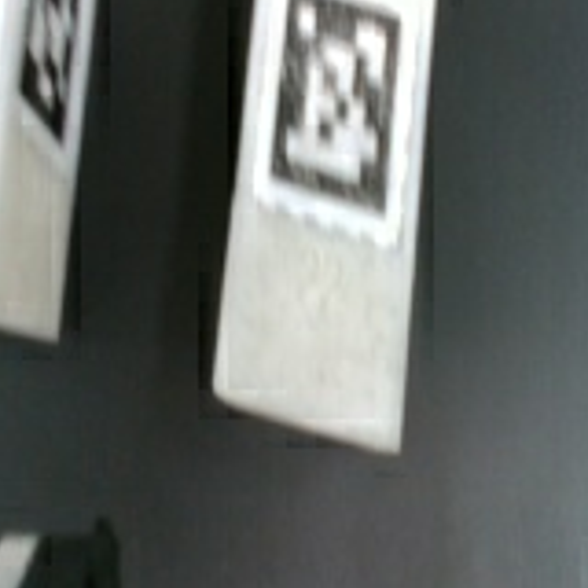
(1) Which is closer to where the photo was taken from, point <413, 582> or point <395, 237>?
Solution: Point <395, 237>.
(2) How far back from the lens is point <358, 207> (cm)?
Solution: 9.5 cm from the camera.
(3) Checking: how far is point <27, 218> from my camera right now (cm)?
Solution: Roughly 10.7 cm.
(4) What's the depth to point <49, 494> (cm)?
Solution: Point <49, 494> sits about 12.1 cm away.
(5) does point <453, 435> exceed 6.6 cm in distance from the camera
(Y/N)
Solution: Y.
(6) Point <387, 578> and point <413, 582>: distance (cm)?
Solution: That's roughly 0.5 cm.
